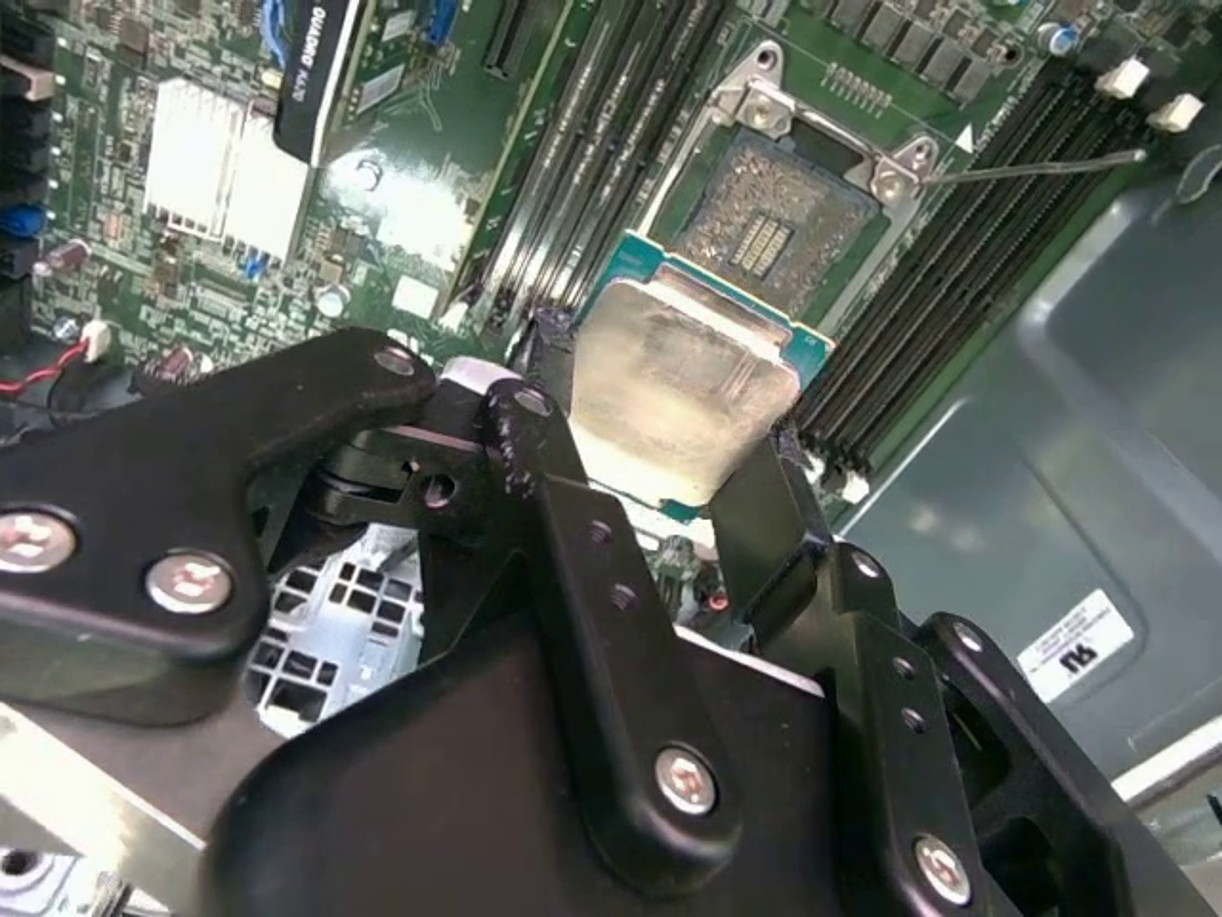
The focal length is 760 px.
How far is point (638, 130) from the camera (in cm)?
22.4
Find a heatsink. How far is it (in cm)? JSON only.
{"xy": [218, 180], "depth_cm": 22.8}
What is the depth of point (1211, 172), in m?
0.21
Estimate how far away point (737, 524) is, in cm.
14.6
